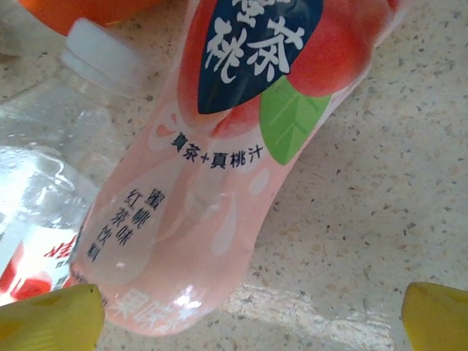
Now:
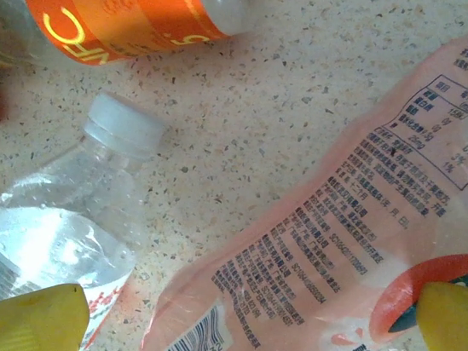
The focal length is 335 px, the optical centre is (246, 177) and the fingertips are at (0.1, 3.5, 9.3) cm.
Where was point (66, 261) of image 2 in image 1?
[38, 198]
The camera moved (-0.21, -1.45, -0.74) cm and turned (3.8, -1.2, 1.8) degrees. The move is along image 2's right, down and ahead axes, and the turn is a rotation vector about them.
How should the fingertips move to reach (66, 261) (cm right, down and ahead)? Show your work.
Same point in image 1: (38, 198)
Lens distortion: small
Corrected for the turn = (38, 198) rotated by (-3.8, 1.2, -1.8) degrees = (47, 226)
Shift in y = 226 − 261 = -35 px
Pixels from centre = 226 − 177 = 49 px
Depth = (focal length × move down − pixels from centre × move ahead) ÷ shift = (335 × (-1.45) − 49 × (-0.74)) ÷ (-35) = (-485.75 − (-36.26)) ÷ (-35) = -449.49 ÷ (-35) = 12.8 cm
Right of the camera = (x − centre x) × depth ÷ focal length = (66 − 246) × 12.8 ÷ 335 = -6.9 cm
Down from the camera = (y − centre y) × depth ÷ focal length = (261 − 177) × 12.8 ÷ 335 = 3.2 cm
From the fingertips = (right, down, depth) − fingertips = (-6.9, 3.2, 12.8) − (0.1, 3.5, 9.3) = (-7.0, -0.3, 3.5) cm
Is that point where the fingertips would close? no
